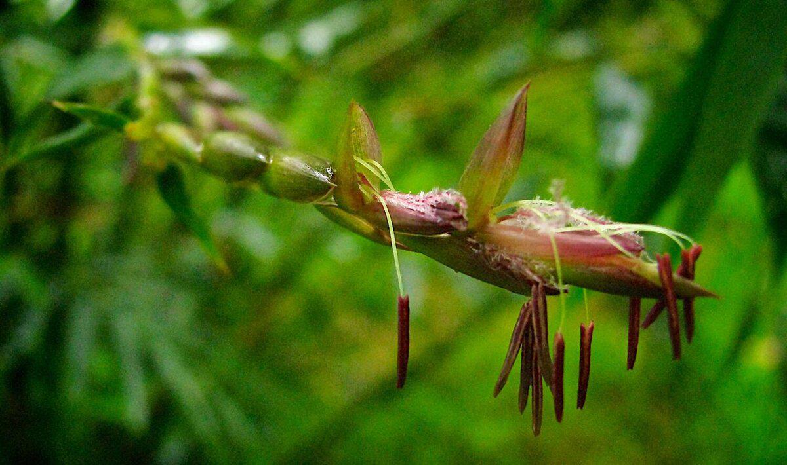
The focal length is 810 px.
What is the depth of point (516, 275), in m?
0.046
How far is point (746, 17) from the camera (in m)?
0.057
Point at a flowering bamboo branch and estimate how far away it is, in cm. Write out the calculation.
Location: (421, 221)
Edge pixels: (62, 103), (690, 324)
Size in the image = √((690 − 62)² + (324 − 103)²) = 666 px
Real size ≈ 3.9 cm
Distance = focal length × real size / size in the image = 810 × 3.9 / 666 = 4.7 cm
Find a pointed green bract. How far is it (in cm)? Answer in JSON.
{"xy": [495, 161], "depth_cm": 4.5}
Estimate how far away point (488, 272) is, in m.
0.046
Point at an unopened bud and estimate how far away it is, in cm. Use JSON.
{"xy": [296, 176], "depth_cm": 5.0}
